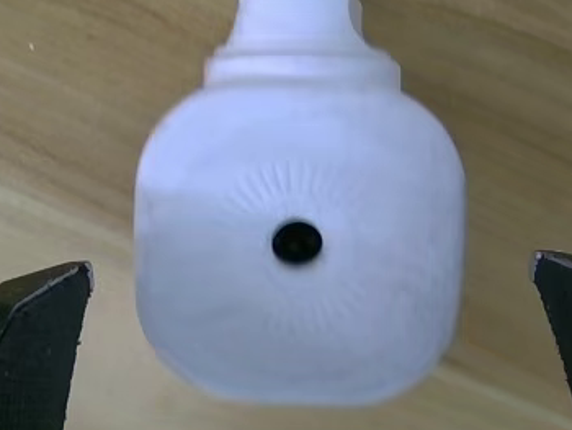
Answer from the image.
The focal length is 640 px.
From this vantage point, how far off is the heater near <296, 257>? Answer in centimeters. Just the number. 9.7
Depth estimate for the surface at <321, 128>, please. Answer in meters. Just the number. 0.095
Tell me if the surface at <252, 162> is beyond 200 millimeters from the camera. No
